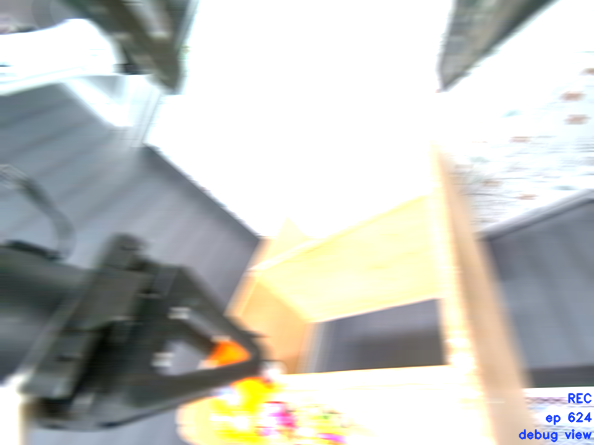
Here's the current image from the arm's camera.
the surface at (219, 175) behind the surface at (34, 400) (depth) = 59.5 centimetres.
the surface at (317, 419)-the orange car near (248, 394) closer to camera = The orange car near (248, 394).
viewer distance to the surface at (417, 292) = 43.0 centimetres.
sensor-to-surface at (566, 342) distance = 37.3 centimetres.
